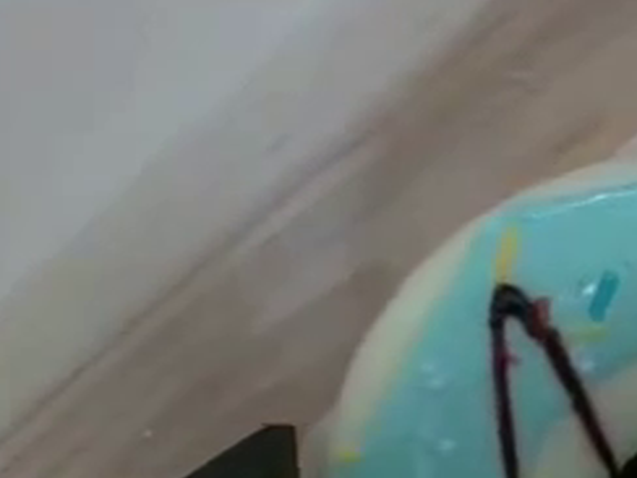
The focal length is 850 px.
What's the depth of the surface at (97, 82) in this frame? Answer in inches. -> The camera is 4.9in from the surface at (97, 82).
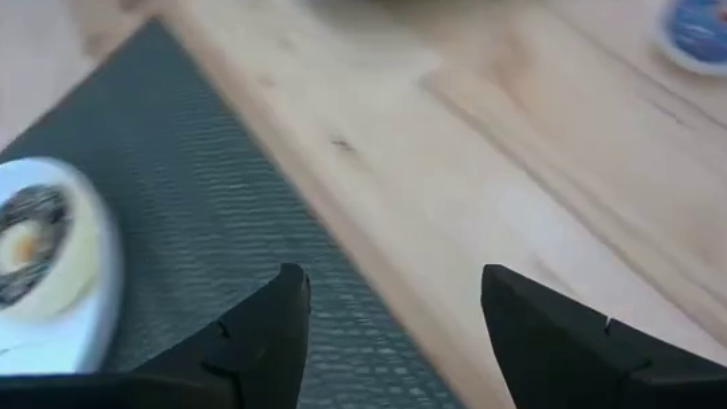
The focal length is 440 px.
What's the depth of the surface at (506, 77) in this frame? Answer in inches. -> The camera is 8.8in from the surface at (506, 77).
